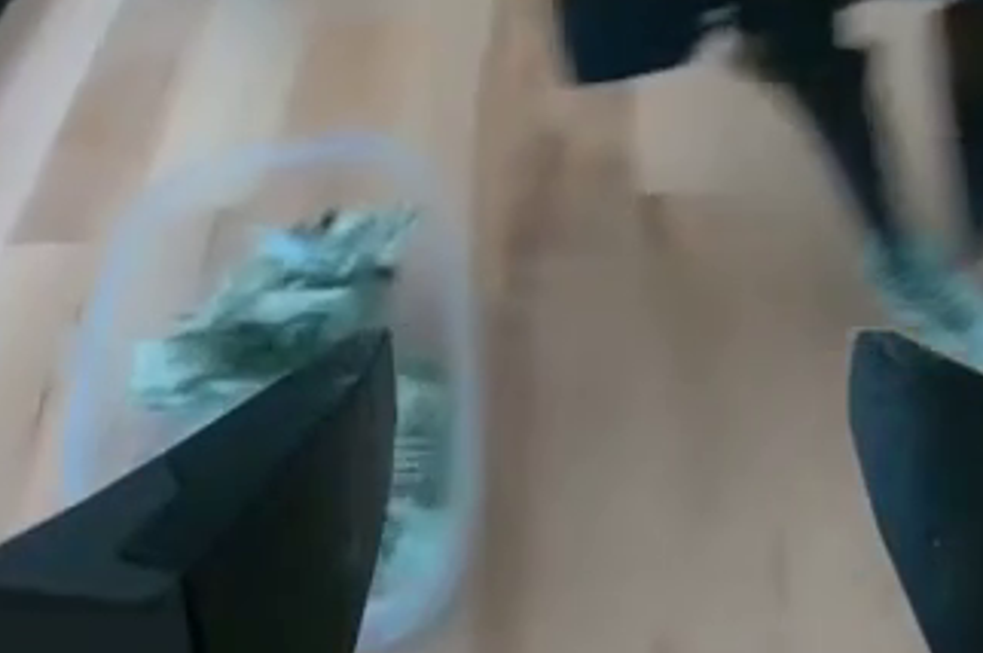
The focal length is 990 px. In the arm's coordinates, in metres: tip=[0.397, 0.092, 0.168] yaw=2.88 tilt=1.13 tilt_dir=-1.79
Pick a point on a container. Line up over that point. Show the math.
Container: at (261, 190)
Where the gripper would land: below the image
Error right in the image ≈ -0.122 m
Error up in the image ≈ 0.183 m
Image right, in the arm's axes = (cos(yaw), sin(yaw)) = (cos(2.88), sin(2.88)) = (-0.966, 0.259)
Image up, in the arm's axes = (-sin(yaw), cos(yaw)) = (-0.259, -0.966)
Move = error right · image right + error up · image up = -0.122 · (-0.966, 0.259) + 0.183 · (-0.259, -0.966) = (0.070, -0.208) m
Target = tip + move = (0.397, 0.092) + (0.070, -0.208) = (0.467, -0.116) m
Distance to move = √(0.070² + (-0.208)²) = 0.219 m
Lined up already (within 0.02 m)? 0.219 ≥ 0.02, so no
